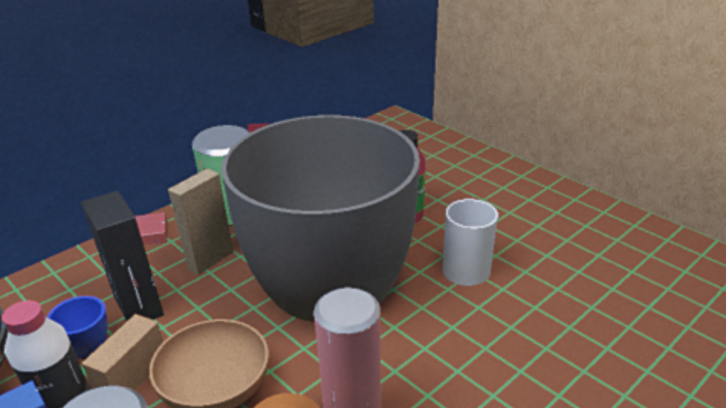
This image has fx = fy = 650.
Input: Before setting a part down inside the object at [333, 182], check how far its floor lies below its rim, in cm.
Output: 15.3
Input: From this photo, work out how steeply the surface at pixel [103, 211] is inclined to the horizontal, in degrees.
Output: 0
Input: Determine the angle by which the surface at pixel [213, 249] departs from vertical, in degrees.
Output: 0
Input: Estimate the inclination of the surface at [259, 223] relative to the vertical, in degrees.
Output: 1
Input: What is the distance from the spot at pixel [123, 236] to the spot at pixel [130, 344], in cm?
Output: 10.7
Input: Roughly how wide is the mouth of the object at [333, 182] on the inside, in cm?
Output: 18.9
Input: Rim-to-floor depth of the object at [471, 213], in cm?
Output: 7.8
